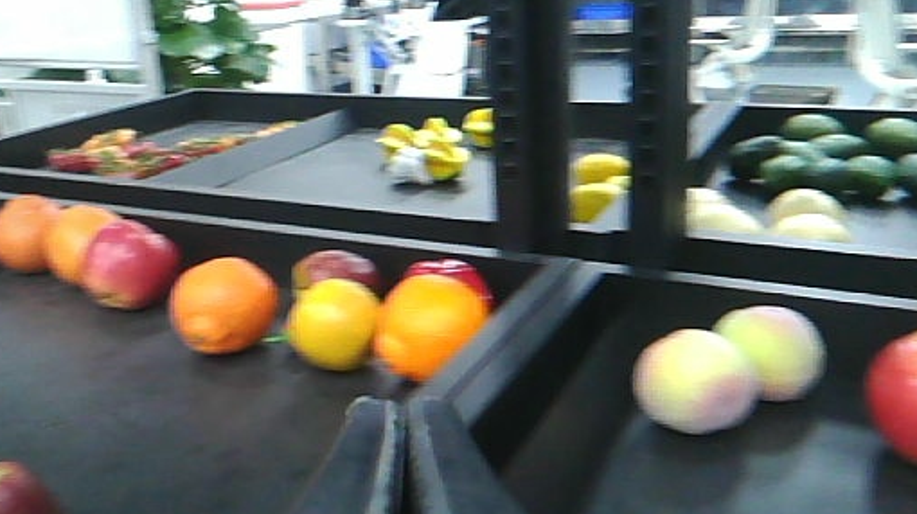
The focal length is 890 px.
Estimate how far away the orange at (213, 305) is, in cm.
81.6
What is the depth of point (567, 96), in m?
0.856
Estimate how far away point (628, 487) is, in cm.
61.1
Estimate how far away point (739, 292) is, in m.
0.759
